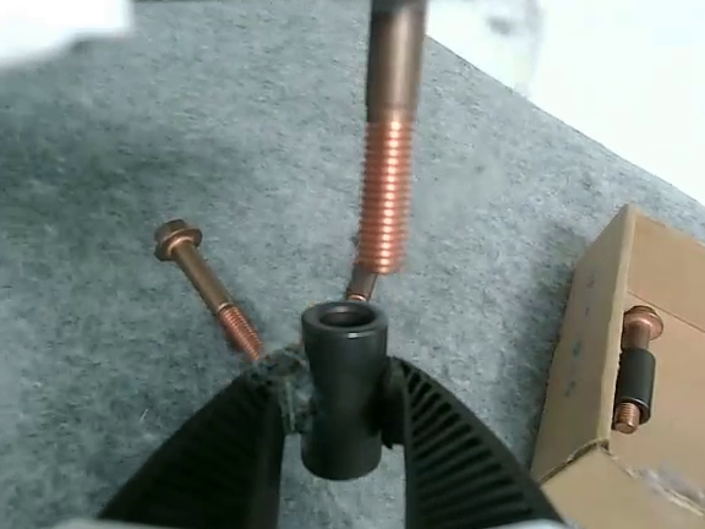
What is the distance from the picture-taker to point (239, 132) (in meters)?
0.330

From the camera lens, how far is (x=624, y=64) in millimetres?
433

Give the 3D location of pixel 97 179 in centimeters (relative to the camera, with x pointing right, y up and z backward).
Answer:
(-12.2, 4.1, -27.1)

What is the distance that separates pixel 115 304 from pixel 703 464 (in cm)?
27.4

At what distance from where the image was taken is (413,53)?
93mm

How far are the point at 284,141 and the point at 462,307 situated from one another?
14.8cm

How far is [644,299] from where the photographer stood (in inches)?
12.82

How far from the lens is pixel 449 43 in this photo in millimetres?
513

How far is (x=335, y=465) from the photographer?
4.62 inches

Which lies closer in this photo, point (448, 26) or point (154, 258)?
point (154, 258)

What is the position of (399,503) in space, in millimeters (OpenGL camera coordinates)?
(17, -87, -202)

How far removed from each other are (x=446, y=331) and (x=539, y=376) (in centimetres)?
5.0

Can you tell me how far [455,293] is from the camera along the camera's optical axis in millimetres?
289

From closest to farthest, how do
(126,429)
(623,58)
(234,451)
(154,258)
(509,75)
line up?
(234,451) < (126,429) < (154,258) < (623,58) < (509,75)

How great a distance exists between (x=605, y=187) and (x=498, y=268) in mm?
161

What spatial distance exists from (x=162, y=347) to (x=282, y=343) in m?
0.048

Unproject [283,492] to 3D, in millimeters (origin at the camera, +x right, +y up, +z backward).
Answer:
(-24, -79, -192)

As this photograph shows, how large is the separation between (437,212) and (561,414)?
146 millimetres

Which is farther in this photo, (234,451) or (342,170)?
(342,170)

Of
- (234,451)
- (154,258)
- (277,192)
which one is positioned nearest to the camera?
(234,451)

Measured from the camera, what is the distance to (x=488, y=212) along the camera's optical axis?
351mm

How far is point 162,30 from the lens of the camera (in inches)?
15.33

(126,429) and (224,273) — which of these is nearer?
(126,429)
